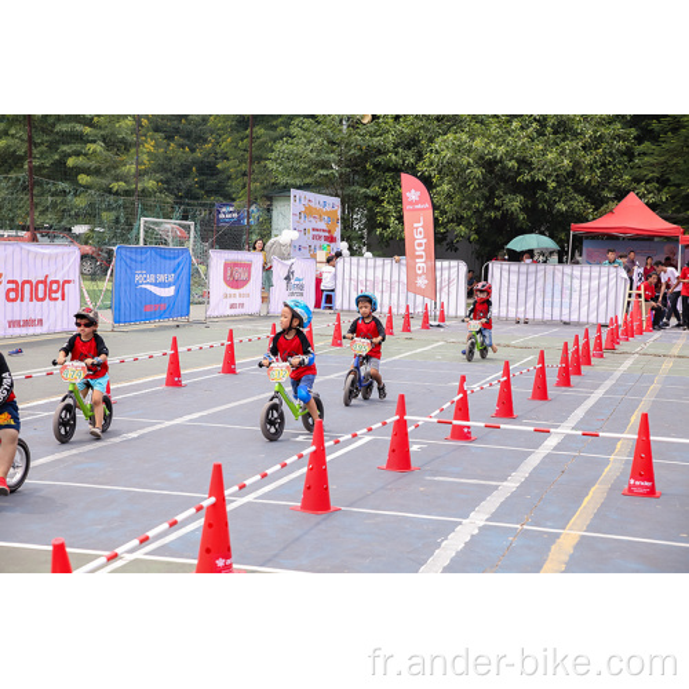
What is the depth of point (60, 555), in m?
4.895
